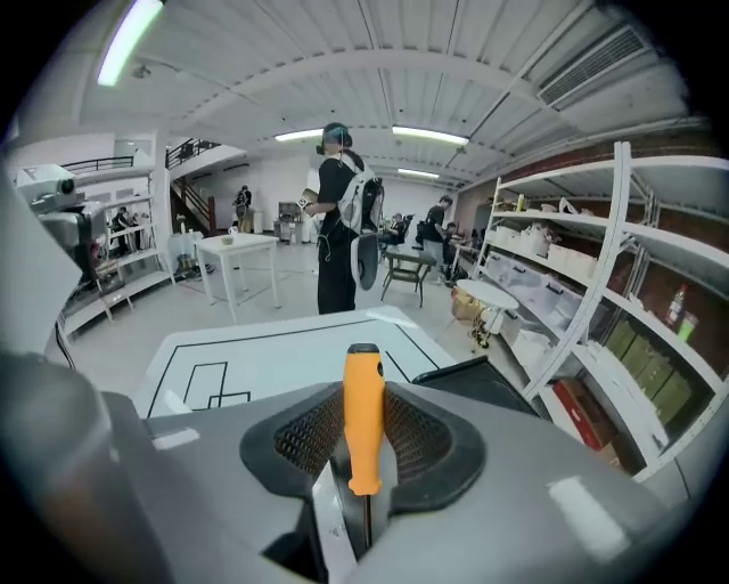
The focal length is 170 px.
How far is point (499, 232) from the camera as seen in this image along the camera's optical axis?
193.9 cm

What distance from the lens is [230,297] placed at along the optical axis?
1298 mm

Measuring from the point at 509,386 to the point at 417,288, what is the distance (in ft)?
9.255

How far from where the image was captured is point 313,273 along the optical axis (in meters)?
2.975

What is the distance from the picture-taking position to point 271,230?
5225mm

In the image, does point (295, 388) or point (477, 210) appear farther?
point (477, 210)

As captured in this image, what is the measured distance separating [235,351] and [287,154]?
618.1cm

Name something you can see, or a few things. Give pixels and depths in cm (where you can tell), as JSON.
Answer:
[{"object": "screwdriver", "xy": [362, 416]}, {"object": "box", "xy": [492, 387], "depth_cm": 19.0}]

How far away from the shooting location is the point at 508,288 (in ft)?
5.182

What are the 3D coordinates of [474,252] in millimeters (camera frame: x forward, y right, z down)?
(3470, 2562, -991)

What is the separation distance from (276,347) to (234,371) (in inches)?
3.60

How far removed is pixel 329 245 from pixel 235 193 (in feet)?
20.490

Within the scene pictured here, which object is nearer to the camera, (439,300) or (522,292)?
(522,292)

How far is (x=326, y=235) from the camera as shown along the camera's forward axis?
1.178m

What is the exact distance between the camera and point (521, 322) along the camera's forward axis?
4.293 feet

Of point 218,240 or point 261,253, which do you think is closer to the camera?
point 218,240

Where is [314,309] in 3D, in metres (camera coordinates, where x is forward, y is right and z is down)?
(1.950, -0.549, 0.159)

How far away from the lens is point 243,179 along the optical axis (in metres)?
4.419
